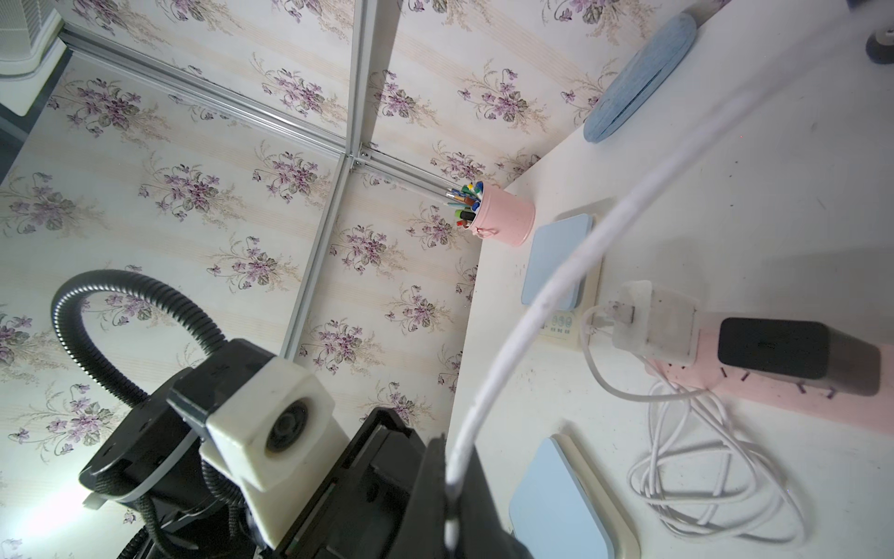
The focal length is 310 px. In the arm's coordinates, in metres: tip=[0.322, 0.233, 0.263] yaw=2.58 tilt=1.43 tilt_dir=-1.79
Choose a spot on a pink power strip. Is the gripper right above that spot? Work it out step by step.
Pink power strip: at (802, 397)
Where the gripper would land: (888, 517)
Error right in the picture ~ 0.009 m (measured in the arm's xy plane; from this camera angle, the point appears left of the landing spot)
Error up in the picture ~ 0.054 m
Picture right, in the arm's axes = (cos(yaw), sin(yaw)) = (cos(2.58), sin(2.58)) = (-0.846, 0.533)
Picture up, in the arm's axes = (-sin(yaw), cos(yaw)) = (-0.533, -0.846)
Move = error right * picture right + error up * picture up = 0.009 * (-0.846, 0.533) + 0.054 * (-0.533, -0.846) = (-0.036, -0.041) m
New position = tip + move = (0.322, 0.233) + (-0.036, -0.041) = (0.286, 0.192) m
Distance to move = sqrt((-0.036)**2 + (-0.041)**2) = 0.055 m
Lined up (within 0.02 m)? 0.055 >= 0.02, so no
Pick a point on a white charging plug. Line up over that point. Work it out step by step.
White charging plug: at (653, 313)
Where the gripper would land: (888, 517)
Error right in the picture ~ -0.023 m
Error up in the picture ~ 0.119 m
Picture right, in the arm's axes = (cos(yaw), sin(yaw)) = (cos(2.58), sin(2.58)) = (-0.846, 0.533)
Picture up, in the arm's axes = (-sin(yaw), cos(yaw)) = (-0.533, -0.846)
Move = error right * picture right + error up * picture up = -0.023 * (-0.846, 0.533) + 0.119 * (-0.533, -0.846) = (-0.044, -0.113) m
New position = tip + move = (0.322, 0.233) + (-0.044, -0.113) = (0.278, 0.120) m
Distance to move = sqrt((-0.044)**2 + (-0.113)**2) = 0.121 m
Lined up before moving (within 0.02 m)? 0.121 >= 0.02, so no
